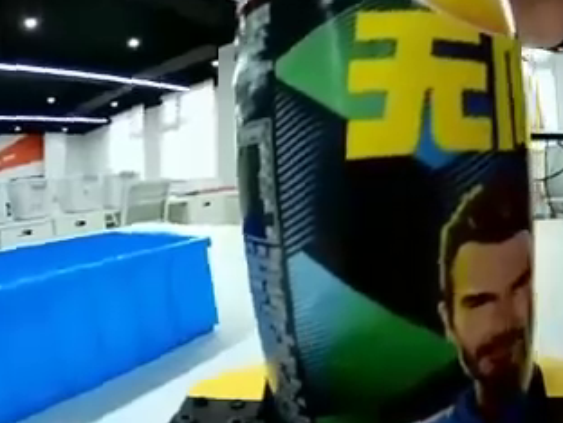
In the real scene, the spot at pixel (136, 264) and the spot at pixel (556, 33) are separated by 30.2 centimetres, point to point.
The distance from the spot at pixel (190, 112) to the spot at pixel (280, 376) is 604.3 centimetres.
Looking at the spot at pixel (280, 376) and the spot at pixel (136, 264), the camera sits closer to the spot at pixel (280, 376).
In camera coordinates, the spot at pixel (174, 237) has a depth of 33.4 centimetres.
